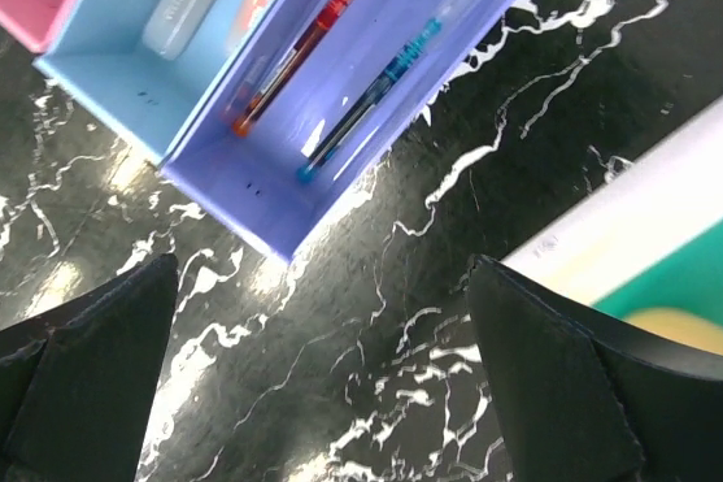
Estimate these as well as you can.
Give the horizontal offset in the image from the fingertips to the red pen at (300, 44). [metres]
Left by 0.010 m.
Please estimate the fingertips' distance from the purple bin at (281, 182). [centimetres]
15.0 cm.
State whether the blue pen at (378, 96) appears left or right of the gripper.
Right.
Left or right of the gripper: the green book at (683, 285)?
Right.
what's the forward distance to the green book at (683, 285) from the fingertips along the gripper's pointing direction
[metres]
0.058 m.
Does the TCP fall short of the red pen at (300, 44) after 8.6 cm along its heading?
Yes.
